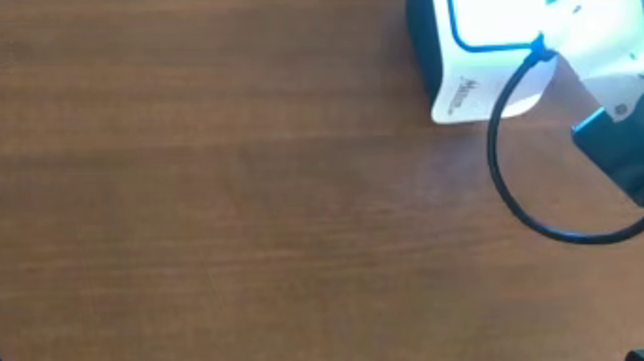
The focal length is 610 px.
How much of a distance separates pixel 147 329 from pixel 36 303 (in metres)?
0.071

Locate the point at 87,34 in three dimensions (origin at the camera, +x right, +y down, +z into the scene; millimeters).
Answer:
(-180, -112, 466)

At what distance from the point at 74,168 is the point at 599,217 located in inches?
15.42

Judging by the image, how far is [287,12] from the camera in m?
0.504

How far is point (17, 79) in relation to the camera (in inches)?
17.39

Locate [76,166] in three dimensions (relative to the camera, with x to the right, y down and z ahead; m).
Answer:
(-0.170, -0.010, 0.423)

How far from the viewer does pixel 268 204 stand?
43.3cm

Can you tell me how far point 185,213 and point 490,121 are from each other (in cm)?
23.3

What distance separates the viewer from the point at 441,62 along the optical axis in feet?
1.443

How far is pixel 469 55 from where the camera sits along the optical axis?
43.2 centimetres

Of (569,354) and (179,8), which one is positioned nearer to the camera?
(569,354)

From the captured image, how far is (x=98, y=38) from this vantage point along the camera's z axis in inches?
18.34

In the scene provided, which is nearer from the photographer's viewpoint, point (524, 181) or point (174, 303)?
point (174, 303)

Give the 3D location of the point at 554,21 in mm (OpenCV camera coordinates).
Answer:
(128, -88, 336)

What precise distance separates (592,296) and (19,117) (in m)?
0.431

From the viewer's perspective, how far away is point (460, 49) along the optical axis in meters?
0.432

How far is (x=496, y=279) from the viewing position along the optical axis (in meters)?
0.438

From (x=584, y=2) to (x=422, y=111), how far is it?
18.0cm

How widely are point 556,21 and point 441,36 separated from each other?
11.0cm

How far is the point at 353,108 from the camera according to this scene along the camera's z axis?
1.565ft
